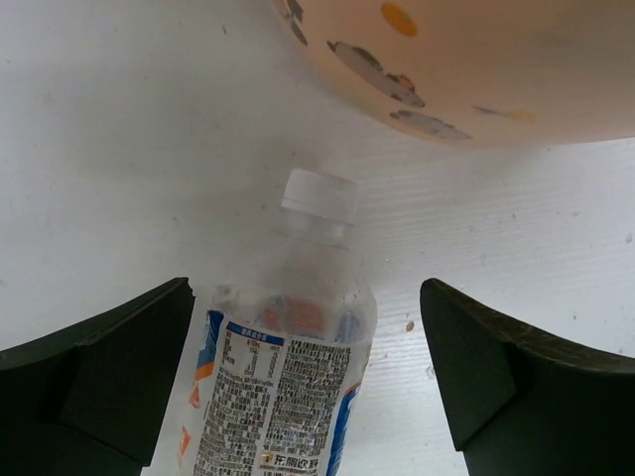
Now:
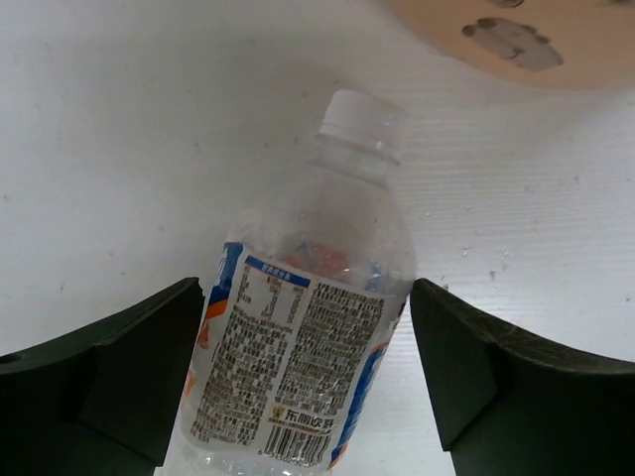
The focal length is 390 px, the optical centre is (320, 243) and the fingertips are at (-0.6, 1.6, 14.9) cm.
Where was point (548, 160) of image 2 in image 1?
[486, 202]
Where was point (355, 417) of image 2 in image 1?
[338, 454]
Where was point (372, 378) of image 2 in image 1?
[349, 417]
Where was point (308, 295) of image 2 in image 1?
[283, 352]
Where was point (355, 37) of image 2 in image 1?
[307, 117]
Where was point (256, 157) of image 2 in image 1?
[228, 227]
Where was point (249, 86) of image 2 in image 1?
[217, 165]
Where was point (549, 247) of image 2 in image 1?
[498, 278]
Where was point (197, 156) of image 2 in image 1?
[176, 228]
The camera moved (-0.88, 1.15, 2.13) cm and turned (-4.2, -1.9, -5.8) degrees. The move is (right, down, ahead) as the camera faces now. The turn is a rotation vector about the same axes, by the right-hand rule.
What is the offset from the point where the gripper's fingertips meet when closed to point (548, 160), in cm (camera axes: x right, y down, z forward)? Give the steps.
In image 1: (486, 202)
Lens distortion: small
Corrected for the turn = (486, 202) rotated by (4.2, 1.9, 5.8) degrees = (508, 190)
Shift in x = 508 - 548 = -40 px
Pixels from centre = 508 - 320 = 188 px
Depth = (focal length · move right - pixels from centre · move ahead) / shift = (390 · (-0.88) - 188 · 2.13) / (-40) = (-343.2 - 400.44) / (-40) = -743.64 / (-40) = 18.6 cm
Right of the camera = (x - centre x) · depth / focal length = (548 - 320) · 18.6 / 390 = 10.9 cm
Down from the camera = (y - centre y) · depth / focal length = (160 - 243) · 18.6 / 390 = -4.0 cm
Offset = (right, down, depth) - fingertips = (10.9, -4.0, 18.6) - (-0.6, 1.6, 14.9) = (11.5, -5.6, 3.7) cm
Is that point where the fingertips would close? no
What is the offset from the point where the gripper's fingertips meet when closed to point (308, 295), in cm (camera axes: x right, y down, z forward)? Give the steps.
In image 1: (283, 352)
Lens distortion: small
Corrected for the turn = (283, 352) rotated by (4.2, 1.9, 5.8) degrees = (287, 318)
Shift in y = 318 - 295 = 23 px
Pixels from centre = 318 - 243 = 75 px
Depth = (focal length · move down - pixels from centre · move ahead) / shift = (390 · 1.15 - 75 · 2.13) / 23 = (448.5 - 159.75) / 23 = 288.75 / 23 = 12.6 cm
Right of the camera = (x - centre x) · depth / focal length = (308 - 320) · 12.6 / 390 = -0.4 cm
Down from the camera = (y - centre y) · depth / focal length = (295 - 243) · 12.6 / 390 = 1.7 cm
Offset = (right, down, depth) - fingertips = (-0.4, 1.7, 12.6) - (-0.6, 1.6, 14.9) = (0.2, 0.1, -2.3) cm
Is that point where the fingertips would close? no
